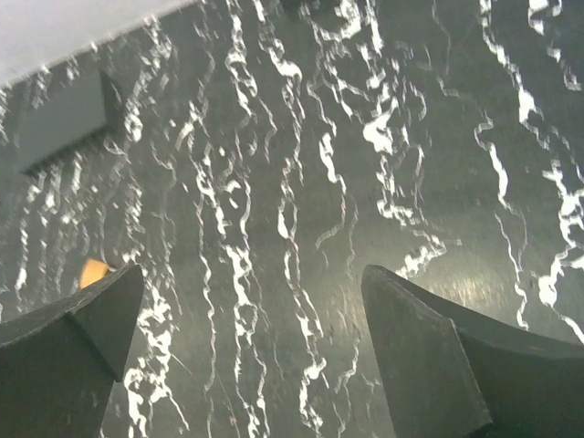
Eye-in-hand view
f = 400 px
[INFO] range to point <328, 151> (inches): 16
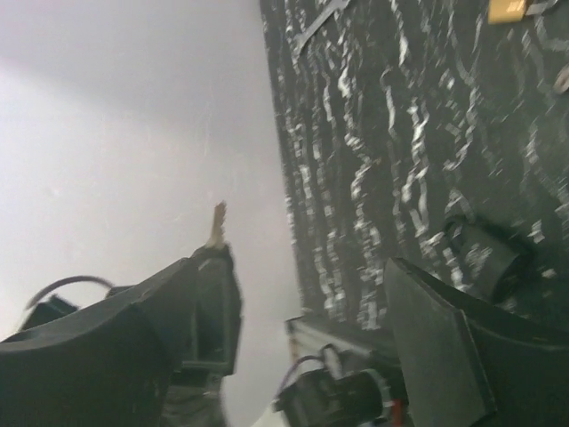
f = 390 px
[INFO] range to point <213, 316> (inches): 10
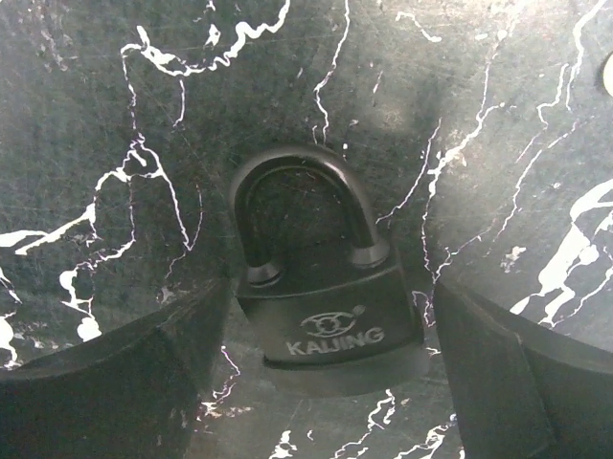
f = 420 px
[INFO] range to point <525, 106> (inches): 5
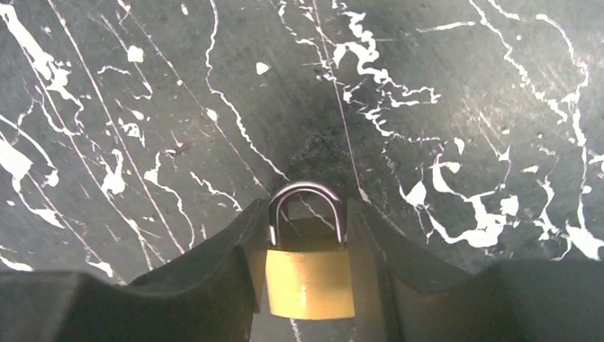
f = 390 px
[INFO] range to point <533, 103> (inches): 5
